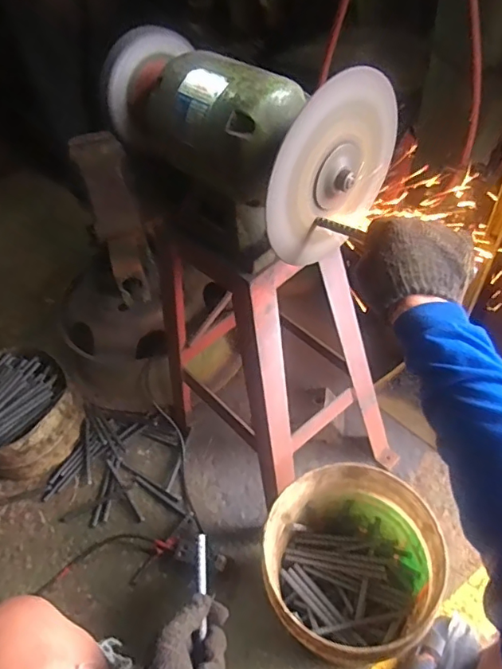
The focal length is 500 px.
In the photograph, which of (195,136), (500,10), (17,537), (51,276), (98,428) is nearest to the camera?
(195,136)

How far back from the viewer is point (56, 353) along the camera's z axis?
140.6cm

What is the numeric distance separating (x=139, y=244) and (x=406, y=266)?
2.714 feet

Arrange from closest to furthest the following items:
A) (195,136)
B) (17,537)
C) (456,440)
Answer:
(456,440) < (195,136) < (17,537)

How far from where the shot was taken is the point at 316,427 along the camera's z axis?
100.2 centimetres

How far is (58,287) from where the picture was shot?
5.626 ft

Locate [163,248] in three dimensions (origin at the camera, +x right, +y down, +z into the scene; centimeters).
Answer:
(-15.1, -14.8, 86.5)

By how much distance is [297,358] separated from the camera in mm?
1227

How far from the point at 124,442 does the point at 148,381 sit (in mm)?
177

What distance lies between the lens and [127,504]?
1.220 metres

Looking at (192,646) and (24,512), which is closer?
(192,646)

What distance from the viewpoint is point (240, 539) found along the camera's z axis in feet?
3.709

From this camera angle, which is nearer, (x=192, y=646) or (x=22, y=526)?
(x=192, y=646)

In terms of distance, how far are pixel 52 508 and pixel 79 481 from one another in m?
0.085

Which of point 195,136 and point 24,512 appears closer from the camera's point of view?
point 195,136

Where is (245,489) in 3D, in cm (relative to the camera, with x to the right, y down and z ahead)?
(-1.3, 37.4, 120.7)

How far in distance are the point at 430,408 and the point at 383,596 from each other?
0.688 m

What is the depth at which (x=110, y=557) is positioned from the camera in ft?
3.690

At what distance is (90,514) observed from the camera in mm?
1188

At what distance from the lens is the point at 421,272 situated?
1.531ft

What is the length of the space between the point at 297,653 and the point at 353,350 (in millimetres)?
612

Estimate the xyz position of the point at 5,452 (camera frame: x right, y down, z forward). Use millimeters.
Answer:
(-574, 277, 1170)

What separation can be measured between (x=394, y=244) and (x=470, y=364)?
0.139 metres
